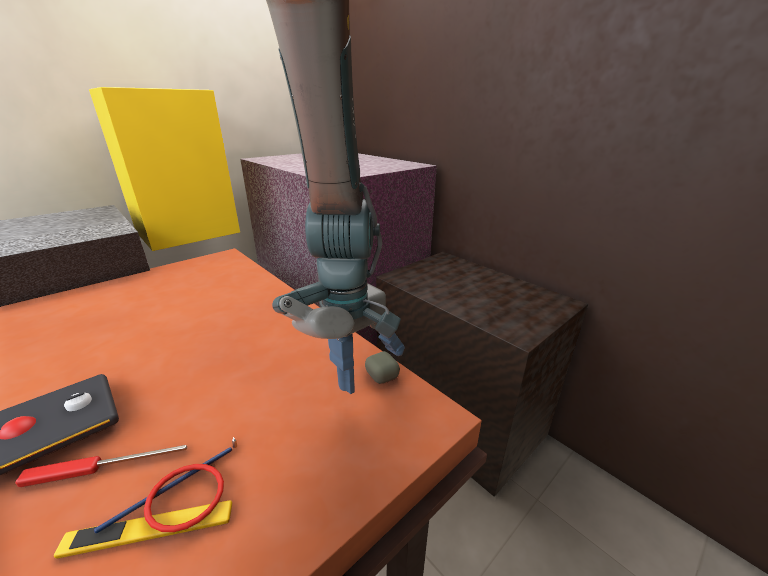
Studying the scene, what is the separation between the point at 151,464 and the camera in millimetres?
490

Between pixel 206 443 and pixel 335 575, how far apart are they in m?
0.254

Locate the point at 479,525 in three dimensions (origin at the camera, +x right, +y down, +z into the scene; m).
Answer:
(0.297, 0.739, 1.105)

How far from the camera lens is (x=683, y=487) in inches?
42.90

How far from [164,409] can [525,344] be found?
0.817 meters

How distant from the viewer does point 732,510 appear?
3.313 feet

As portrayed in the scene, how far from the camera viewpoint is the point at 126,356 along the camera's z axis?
0.698 meters

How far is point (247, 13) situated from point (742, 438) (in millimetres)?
2181

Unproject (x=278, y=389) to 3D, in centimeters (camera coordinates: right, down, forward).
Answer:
(-18.4, 17.7, 61.9)

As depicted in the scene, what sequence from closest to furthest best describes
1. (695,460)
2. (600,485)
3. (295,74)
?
(295,74) < (695,460) < (600,485)

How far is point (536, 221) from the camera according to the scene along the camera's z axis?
1.181m

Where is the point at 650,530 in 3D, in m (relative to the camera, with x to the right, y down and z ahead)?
(0.822, 0.748, 1.095)

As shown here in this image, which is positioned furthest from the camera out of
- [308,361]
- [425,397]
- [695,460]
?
[695,460]

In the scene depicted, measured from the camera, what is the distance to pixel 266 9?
1.472 metres

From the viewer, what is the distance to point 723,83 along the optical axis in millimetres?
774

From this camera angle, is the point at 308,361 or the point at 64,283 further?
the point at 64,283

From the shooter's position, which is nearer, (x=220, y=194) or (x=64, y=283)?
(x=64, y=283)

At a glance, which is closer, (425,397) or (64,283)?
(425,397)

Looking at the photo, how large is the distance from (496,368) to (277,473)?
0.702m

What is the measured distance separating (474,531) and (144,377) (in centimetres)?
102.3

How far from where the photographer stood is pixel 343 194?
1.222ft

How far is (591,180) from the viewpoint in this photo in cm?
102.2

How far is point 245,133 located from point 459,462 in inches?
62.49
